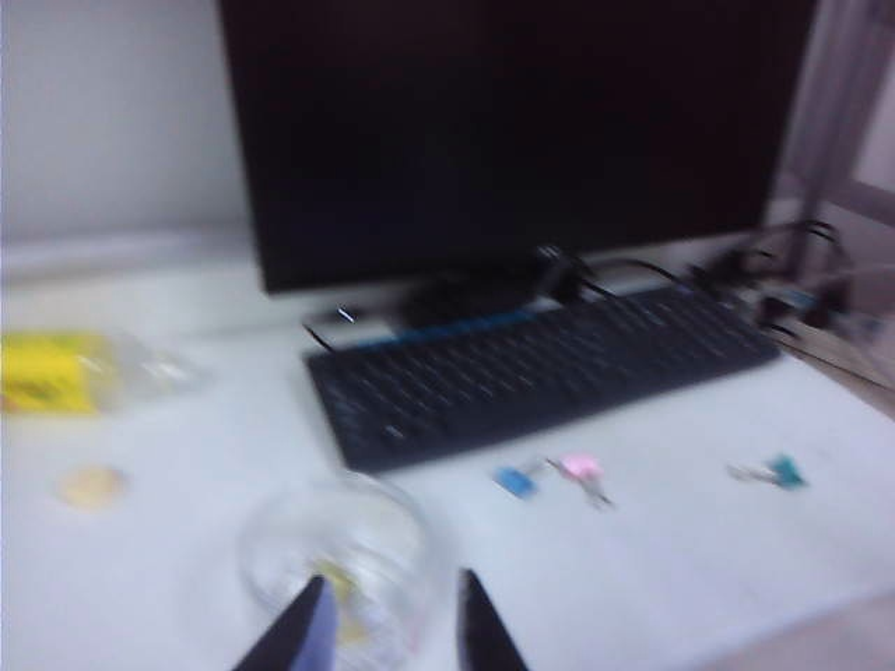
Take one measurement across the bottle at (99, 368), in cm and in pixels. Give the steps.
Physical size ~ 6.4 cm
Edges: (99, 333), (99, 411)
Size in the image = 411 - 333 = 78 px
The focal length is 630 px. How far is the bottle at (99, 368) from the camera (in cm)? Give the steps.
Distance = focal length * physical size / size in the image = 630 * 6.4 / 78 = 51.7 cm
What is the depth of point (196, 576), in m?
0.398
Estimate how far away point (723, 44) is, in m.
0.582
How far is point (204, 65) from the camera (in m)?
0.543
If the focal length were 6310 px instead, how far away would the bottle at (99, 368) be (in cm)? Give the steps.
Distance = focal length * physical size / size in the image = 6310 * 6.4 / 78 = 517.7 cm
